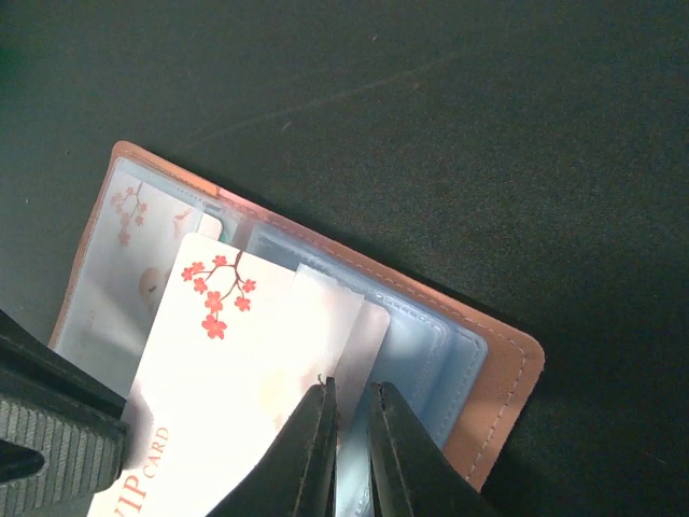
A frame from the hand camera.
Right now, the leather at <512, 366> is 4 cm from the gripper tips.
